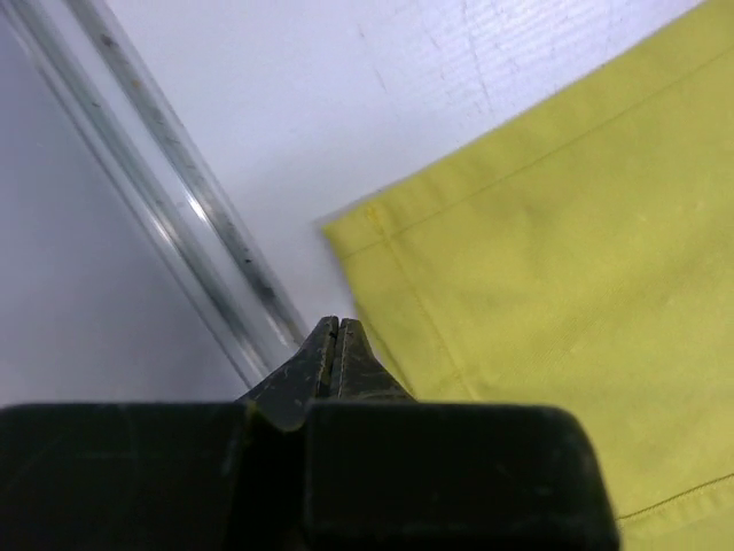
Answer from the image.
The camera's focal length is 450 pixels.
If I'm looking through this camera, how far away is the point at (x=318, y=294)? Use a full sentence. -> Looking through the camera, the point at (x=318, y=294) is about 6.9in away.
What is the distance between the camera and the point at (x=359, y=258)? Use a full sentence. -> Along the camera's viewing axis, the point at (x=359, y=258) is 6.4in out.
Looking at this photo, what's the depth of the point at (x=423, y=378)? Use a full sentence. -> The distance between the lens and the point at (x=423, y=378) is 6.9in.
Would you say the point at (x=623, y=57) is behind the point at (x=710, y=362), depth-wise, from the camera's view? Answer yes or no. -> No.
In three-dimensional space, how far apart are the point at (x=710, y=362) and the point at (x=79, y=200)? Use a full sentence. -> The point at (x=710, y=362) and the point at (x=79, y=200) sit about 9.5in from each other.
